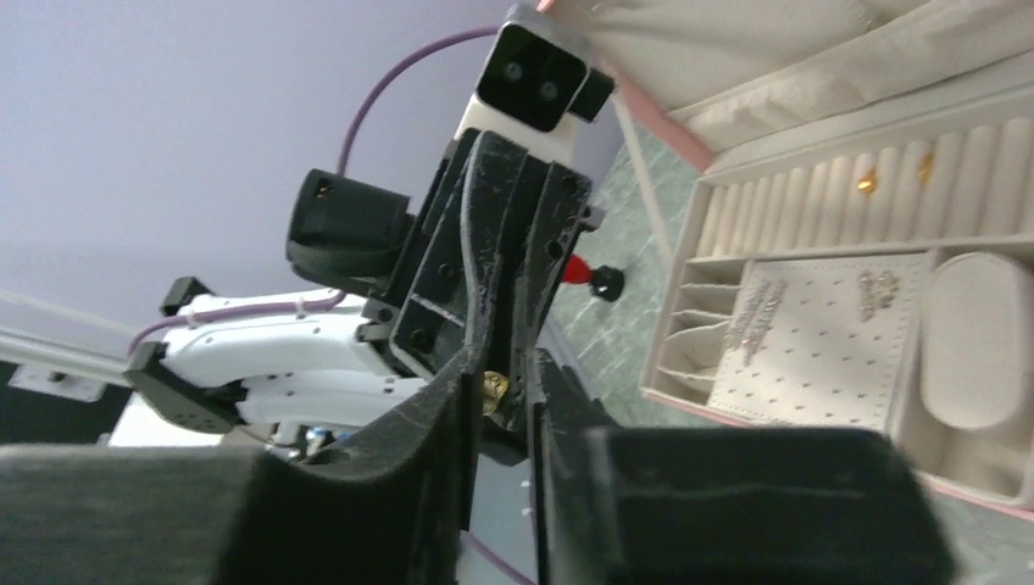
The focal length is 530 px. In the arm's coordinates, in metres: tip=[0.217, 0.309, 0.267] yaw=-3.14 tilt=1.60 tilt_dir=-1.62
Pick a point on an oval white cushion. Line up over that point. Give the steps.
Oval white cushion: pixel (978, 305)
Where the gripper would land: (1003, 523)
Offset right in the image ≈ 0.062 m, ignoring height (the point only appears left of the landing spot because of the viewpoint)
Offset up in the image ≈ 0.049 m
Image right, in the arm's axes = (cos(yaw), sin(yaw)) = (cos(-3.14), sin(-3.14)) = (-1.000, -0.002)
Image up, in the arm's axes = (-sin(yaw), cos(yaw)) = (0.002, -1.000)
Move = offset right × image right + offset up × image up = 0.062 × (-1.000, -0.002) + 0.049 × (0.002, -1.000) = (-0.062, -0.049) m
Goal = tip + move = (0.217, 0.309) + (-0.062, -0.049) = (0.155, 0.260) m
Length of the move = √((-0.062)² + (-0.049)²) = 0.079 m
Already lined up (within 0.02 m)? 0.079 ≥ 0.02, so no
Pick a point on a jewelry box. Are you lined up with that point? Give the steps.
Jewelry box: pixel (860, 228)
Where the gripper would land: (1003, 523)
Offset right in the image ≈ 0.038 m, ignoring height (the point only appears left of the landing spot because of the viewpoint)
Offset up in the image ≈ 0.129 m
Image right, in the arm's axes = (cos(yaw), sin(yaw)) = (cos(-3.14), sin(-3.14)) = (-1.000, -0.002)
Image up, in the arm's axes = (-sin(yaw), cos(yaw)) = (0.002, -1.000)
Move = offset right × image right + offset up × image up = 0.038 × (-1.000, -0.002) + 0.129 × (0.002, -1.000) = (-0.038, -0.129) m
Goal = tip + move = (0.217, 0.309) + (-0.038, -0.129) = (0.179, 0.180) m
Length of the move = √((-0.038)² + (-0.129)²) = 0.134 m
Lined up (within 0.02 m)? 0.134 ≥ 0.02, so no
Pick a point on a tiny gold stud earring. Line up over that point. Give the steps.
Tiny gold stud earring: pixel (867, 183)
Where the gripper would land: (1003, 523)
Offset right in the image ≈ 0.054 m, ignoring height (the point only appears left of the landing spot because of the viewpoint)
Offset up in the image ≈ 0.148 m
Image right, in the arm's axes = (cos(yaw), sin(yaw)) = (cos(-3.14), sin(-3.14)) = (-1.000, -0.002)
Image up, in the arm's axes = (-sin(yaw), cos(yaw)) = (0.002, -1.000)
Move = offset right × image right + offset up × image up = 0.054 × (-1.000, -0.002) + 0.148 × (0.002, -1.000) = (-0.054, -0.148) m
Goal = tip + move = (0.217, 0.309) + (-0.054, -0.148) = (0.163, 0.161) m
Length of the move = √((-0.054)² + (-0.148)²) = 0.158 m
Already lined up (within 0.02 m)? 0.158 ≥ 0.02, so no
